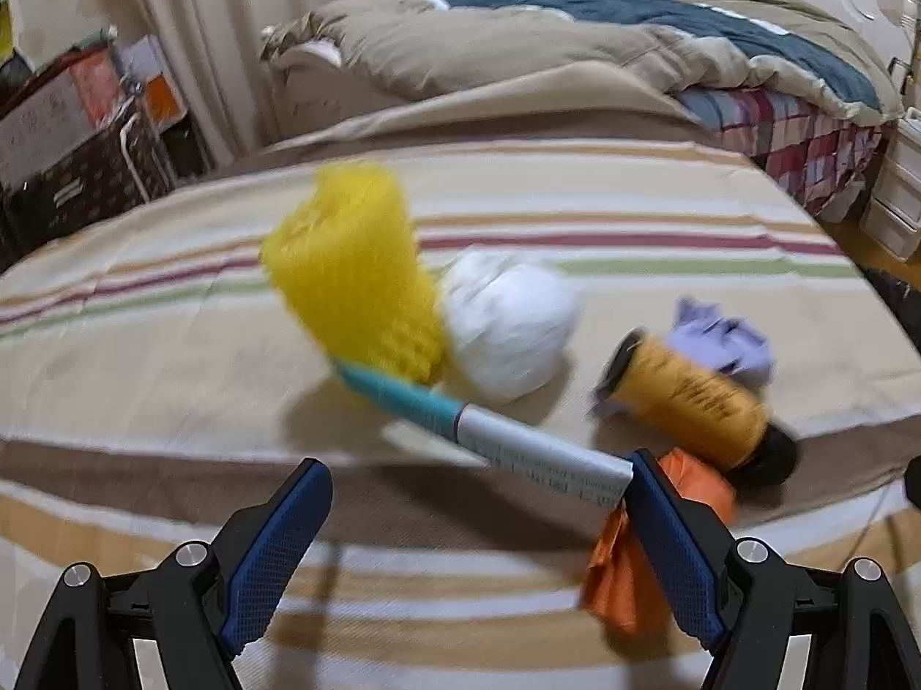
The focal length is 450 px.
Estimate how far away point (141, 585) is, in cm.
6.1
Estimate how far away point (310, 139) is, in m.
0.328
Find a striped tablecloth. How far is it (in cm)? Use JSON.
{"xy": [176, 366], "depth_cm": 18.0}
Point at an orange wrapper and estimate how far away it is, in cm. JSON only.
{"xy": [623, 578], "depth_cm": 10.2}
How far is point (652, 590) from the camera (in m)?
0.098
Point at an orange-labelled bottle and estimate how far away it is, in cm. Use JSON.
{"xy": [696, 402], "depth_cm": 11.6}
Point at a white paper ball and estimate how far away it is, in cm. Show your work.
Location: (513, 329)
Endpoints: (444, 327), (575, 327)
Apparent size = 575 - 444 = 131 px
Real size: about 4.2 cm
Depth = focal length * real size / apparent size = 450 * 4.2 / 131 = 14.4 cm
